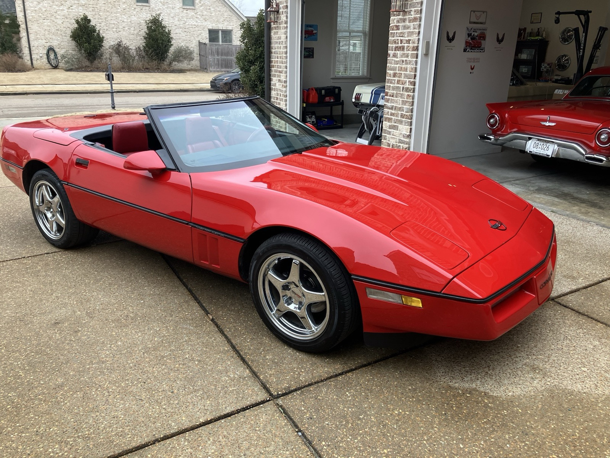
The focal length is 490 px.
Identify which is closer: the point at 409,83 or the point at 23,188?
the point at 23,188

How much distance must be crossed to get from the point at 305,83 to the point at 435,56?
5181 mm

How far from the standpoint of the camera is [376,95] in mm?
8312

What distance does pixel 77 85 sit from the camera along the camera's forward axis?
74.7ft

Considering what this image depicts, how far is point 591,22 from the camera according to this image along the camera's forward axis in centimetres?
1506

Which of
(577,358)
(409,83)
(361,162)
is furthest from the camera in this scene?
(409,83)

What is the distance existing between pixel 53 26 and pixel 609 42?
98.0ft

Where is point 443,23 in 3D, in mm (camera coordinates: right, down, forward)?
(1990, -2962, 7031)

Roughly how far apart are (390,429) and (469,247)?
0.94m

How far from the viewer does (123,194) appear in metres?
3.41

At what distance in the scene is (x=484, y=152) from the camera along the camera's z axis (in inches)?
336

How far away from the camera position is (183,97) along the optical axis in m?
19.7

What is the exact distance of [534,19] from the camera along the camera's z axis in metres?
17.0

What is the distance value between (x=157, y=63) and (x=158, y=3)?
4.17 meters

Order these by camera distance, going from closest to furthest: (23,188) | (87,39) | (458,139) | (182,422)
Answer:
(182,422), (23,188), (458,139), (87,39)

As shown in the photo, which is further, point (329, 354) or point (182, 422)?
point (329, 354)

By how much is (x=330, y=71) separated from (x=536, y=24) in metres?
9.73

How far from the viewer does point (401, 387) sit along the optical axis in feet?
8.14

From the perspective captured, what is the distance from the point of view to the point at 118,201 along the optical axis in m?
3.45

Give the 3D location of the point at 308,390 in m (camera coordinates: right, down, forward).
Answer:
(0.02, 0.81, 2.45)

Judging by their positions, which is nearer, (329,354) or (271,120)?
(329,354)

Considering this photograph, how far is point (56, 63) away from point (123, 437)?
33.6 metres

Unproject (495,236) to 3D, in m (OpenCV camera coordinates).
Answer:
(1.01, 0.04, 2.59)
